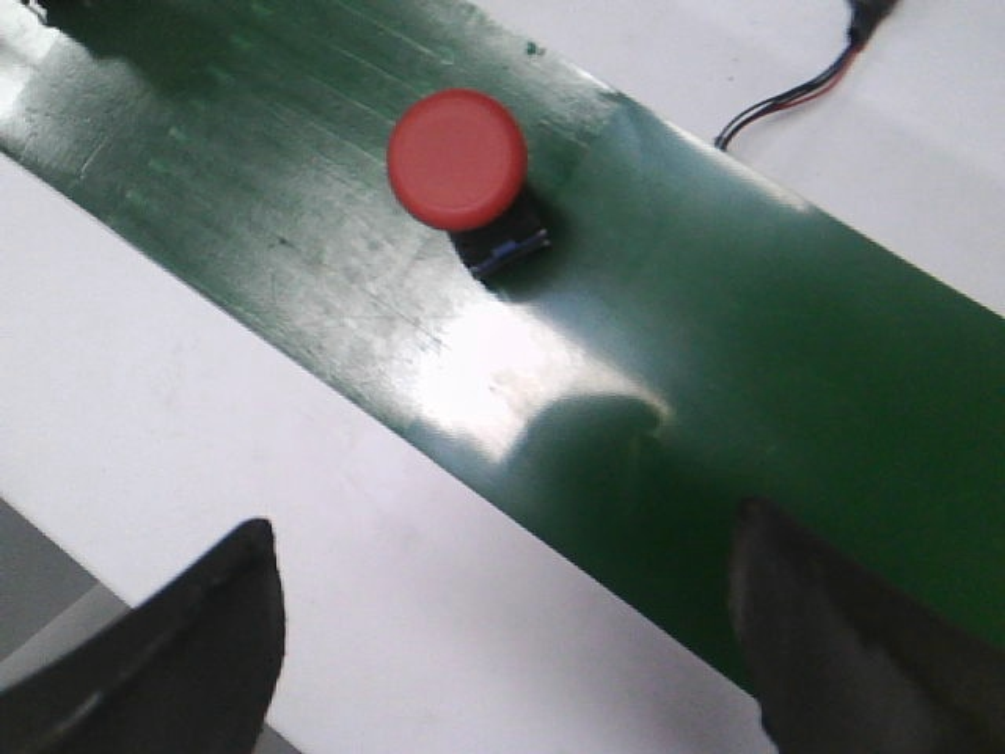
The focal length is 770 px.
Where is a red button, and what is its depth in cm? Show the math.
Location: (459, 148)
Edges: (457, 90), (457, 231)
Span in pixels = 231 - 90 = 141 px
Actual span ≈ 3.4 cm
Depth = focal length * actual span / span in pixels = 770 * 3.4 / 141 = 18.6 cm
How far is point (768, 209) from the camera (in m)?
0.262
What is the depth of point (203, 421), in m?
0.358
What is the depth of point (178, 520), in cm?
35.6
